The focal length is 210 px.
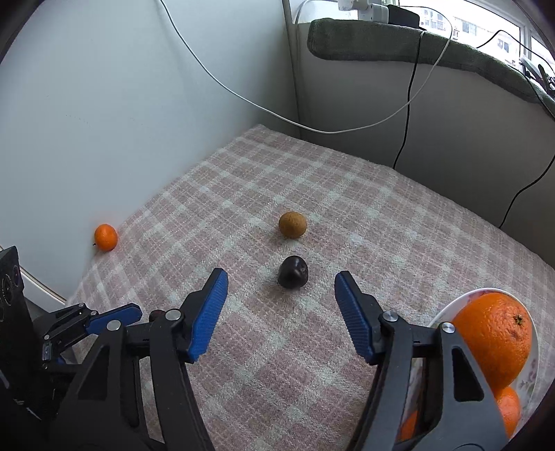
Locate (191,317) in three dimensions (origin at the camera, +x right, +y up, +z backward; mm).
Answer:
(-35, -40, -74)

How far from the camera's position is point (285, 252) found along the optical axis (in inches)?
7.76

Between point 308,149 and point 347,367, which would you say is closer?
point 347,367

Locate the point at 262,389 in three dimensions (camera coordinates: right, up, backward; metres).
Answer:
(-0.013, -0.125, -0.119)

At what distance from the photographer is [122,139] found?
21.1 centimetres

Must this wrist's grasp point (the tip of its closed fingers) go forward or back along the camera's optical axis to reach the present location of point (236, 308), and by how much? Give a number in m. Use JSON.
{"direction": "forward", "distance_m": 0.037}

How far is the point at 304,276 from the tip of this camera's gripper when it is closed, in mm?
40

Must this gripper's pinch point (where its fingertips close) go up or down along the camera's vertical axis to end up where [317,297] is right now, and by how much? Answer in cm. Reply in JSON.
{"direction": "down", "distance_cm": 2.7}

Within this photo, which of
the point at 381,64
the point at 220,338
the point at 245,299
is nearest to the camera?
the point at 220,338

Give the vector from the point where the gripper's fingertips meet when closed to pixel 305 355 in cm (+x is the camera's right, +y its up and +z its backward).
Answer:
(1.8, -6.6, -0.6)

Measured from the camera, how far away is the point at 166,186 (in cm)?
29.4

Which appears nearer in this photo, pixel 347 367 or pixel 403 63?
pixel 347 367

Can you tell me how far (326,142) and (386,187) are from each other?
0.252m

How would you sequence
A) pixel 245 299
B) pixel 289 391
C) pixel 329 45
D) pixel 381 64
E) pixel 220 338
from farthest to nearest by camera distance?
pixel 329 45 > pixel 381 64 > pixel 245 299 > pixel 220 338 > pixel 289 391

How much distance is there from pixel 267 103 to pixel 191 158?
0.187 meters

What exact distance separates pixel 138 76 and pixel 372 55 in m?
0.348

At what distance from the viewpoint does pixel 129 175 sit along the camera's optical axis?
242mm

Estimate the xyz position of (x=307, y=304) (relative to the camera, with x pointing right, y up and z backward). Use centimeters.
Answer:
(2.3, -6.8, -16.2)

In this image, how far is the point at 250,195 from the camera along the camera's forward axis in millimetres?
253

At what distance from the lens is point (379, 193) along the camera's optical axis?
22.3 cm

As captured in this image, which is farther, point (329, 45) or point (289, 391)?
point (329, 45)

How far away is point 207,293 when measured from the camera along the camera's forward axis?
92 millimetres

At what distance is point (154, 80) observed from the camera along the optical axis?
0.204 m

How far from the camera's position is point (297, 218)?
19.6 cm

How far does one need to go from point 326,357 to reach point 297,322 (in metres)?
0.037

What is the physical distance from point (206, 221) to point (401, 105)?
0.339m

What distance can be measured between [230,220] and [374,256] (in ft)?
0.502
